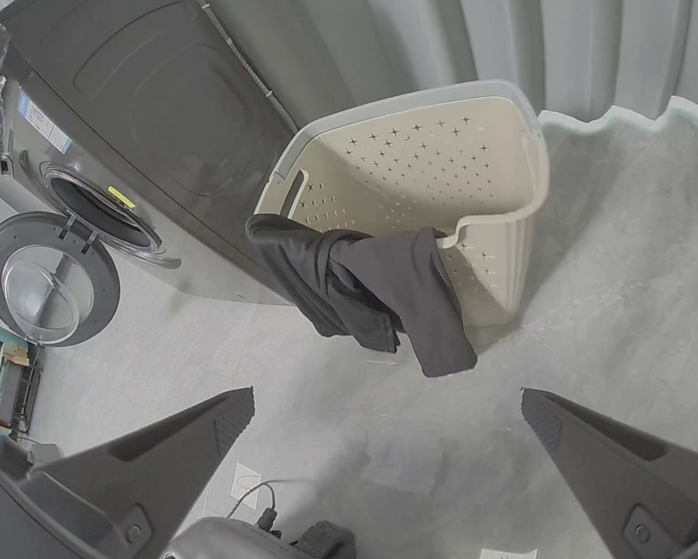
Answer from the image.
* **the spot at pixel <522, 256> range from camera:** 289 millimeters
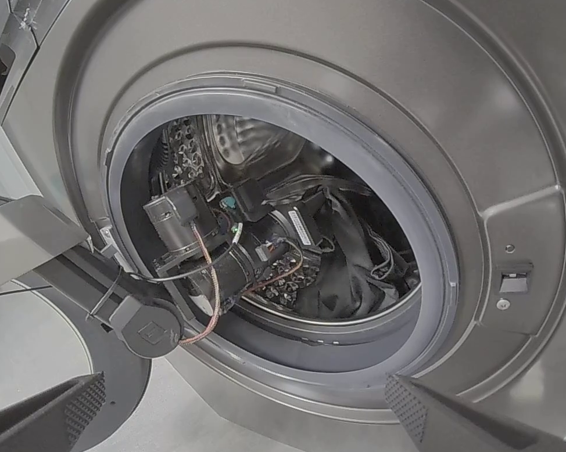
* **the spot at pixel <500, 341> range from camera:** 184 millimeters
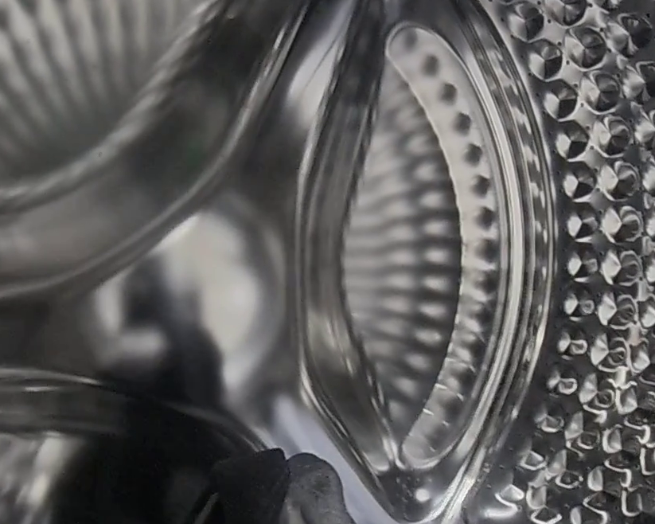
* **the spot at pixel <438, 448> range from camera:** 285 millimeters
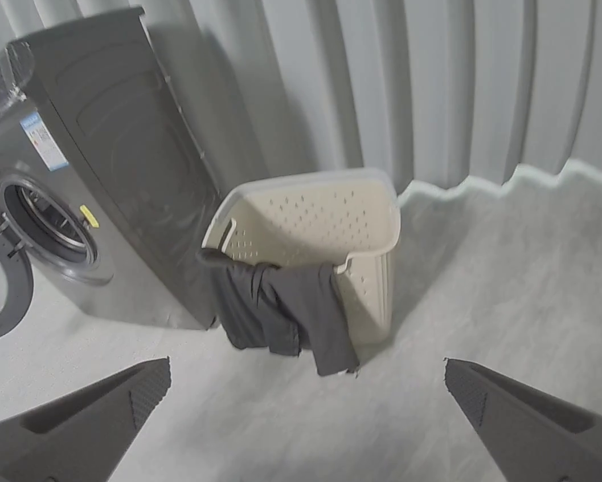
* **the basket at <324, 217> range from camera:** 746 millimeters
